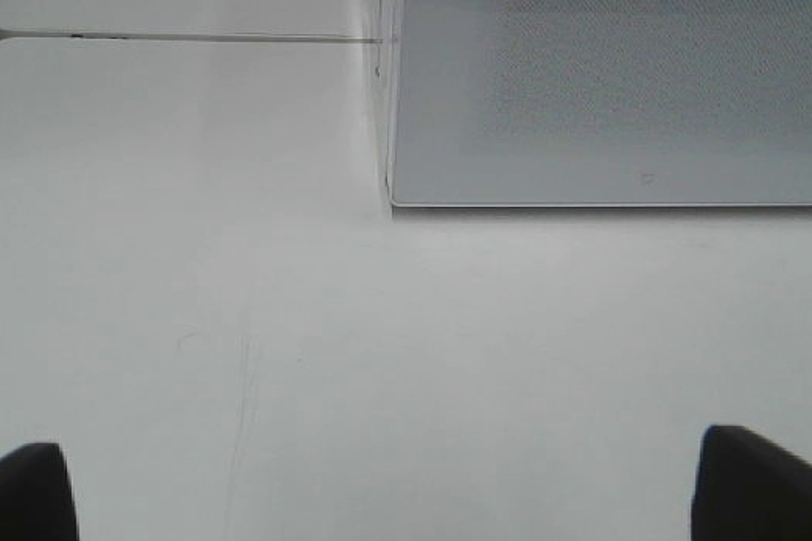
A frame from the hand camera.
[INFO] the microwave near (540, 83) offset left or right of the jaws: right 0.09 meters
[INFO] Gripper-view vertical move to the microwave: up
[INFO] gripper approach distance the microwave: 0.37 meters
